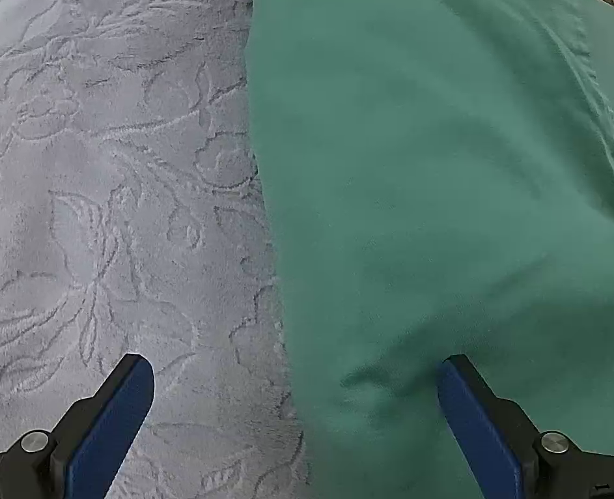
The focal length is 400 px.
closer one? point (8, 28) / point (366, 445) Point (366, 445).
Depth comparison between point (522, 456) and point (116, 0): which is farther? Point (116, 0).
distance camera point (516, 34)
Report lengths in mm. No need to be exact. 125 millimetres.
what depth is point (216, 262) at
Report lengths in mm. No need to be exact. 150 millimetres.
